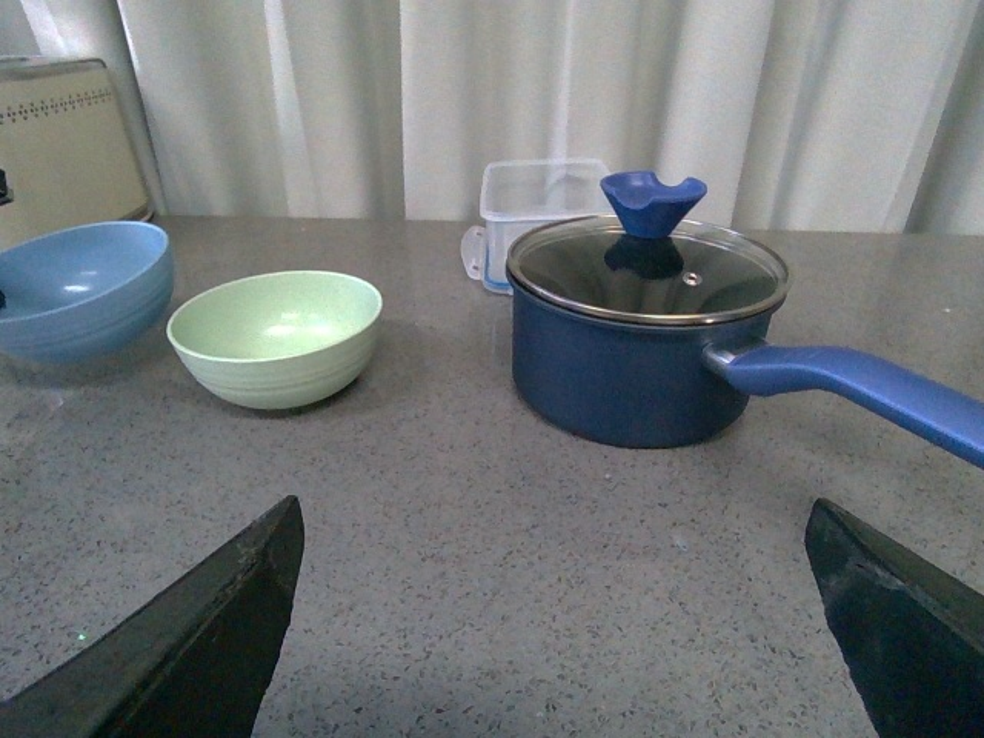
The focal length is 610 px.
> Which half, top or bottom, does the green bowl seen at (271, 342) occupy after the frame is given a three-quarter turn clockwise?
bottom
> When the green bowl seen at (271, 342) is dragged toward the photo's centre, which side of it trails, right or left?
left
